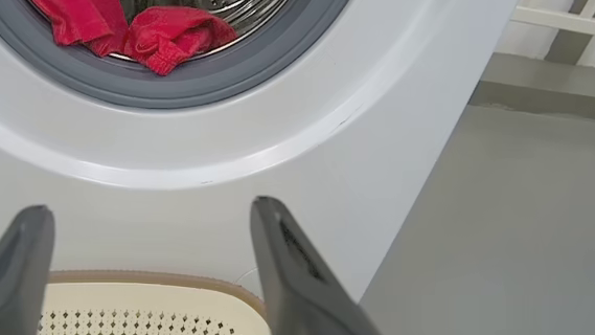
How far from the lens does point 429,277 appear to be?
806mm

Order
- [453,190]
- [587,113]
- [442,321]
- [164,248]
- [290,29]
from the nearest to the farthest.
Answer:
[290,29] < [164,248] < [442,321] < [453,190] < [587,113]

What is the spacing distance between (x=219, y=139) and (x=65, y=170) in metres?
0.14

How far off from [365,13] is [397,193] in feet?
0.61

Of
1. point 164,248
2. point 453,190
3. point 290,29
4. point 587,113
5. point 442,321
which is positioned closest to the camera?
point 290,29

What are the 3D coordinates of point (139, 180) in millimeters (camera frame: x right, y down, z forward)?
(-143, 14, 459)

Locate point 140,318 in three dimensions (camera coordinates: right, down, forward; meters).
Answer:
(-0.153, 0.151, 0.501)

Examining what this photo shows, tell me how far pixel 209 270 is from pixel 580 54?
50.05 inches

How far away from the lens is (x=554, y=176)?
3.792 ft

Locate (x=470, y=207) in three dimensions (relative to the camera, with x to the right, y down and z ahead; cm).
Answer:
(28.3, 6.6, 98.1)

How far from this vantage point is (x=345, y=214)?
53.9 centimetres

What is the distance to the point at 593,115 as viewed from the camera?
140.4cm

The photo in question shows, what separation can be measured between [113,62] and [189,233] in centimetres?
18.6

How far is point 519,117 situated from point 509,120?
1.56 inches

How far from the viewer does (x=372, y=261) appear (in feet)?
1.94

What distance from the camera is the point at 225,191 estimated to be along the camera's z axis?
483 millimetres

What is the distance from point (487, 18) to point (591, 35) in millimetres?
1161

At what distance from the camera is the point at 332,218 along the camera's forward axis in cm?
53.9

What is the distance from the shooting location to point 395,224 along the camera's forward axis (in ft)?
1.85

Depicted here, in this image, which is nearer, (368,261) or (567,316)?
(368,261)

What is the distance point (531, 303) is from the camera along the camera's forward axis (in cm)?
82.8

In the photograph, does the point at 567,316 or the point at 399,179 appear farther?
the point at 567,316

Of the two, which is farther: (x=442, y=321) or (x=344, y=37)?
(x=442, y=321)
